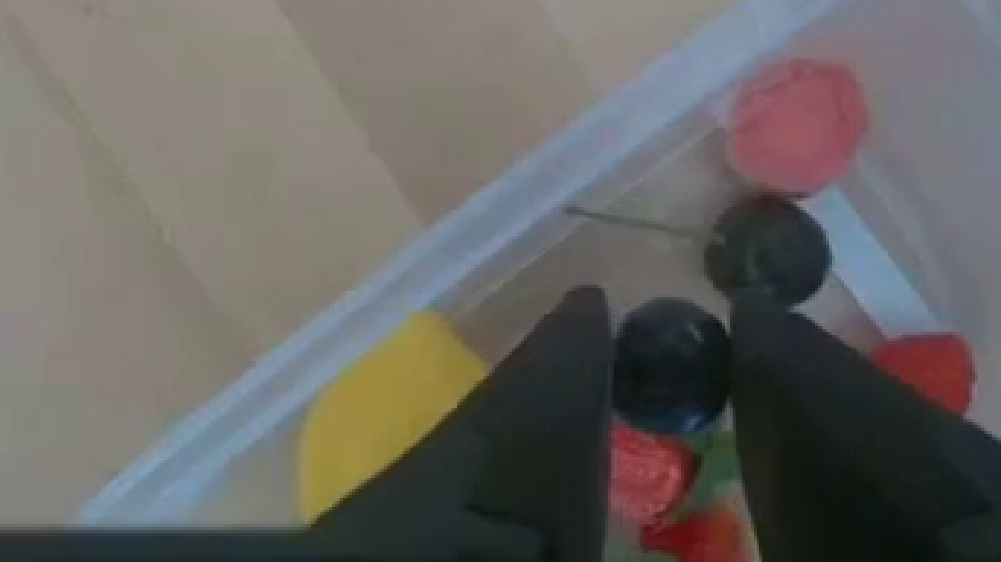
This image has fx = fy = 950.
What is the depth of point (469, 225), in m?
0.204
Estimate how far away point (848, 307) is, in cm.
21.4
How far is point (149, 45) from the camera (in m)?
0.195
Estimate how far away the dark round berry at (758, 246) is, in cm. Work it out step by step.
Actual size ≈ 2.5 cm
Opposite edges: (710, 237), (830, 261)
Size in the image = √((830 - 710)² + (261 - 237)²) = 122 px
Distance = focal length × actual size / size in the image = 950 × 2.5 / 122 = 19.5 cm
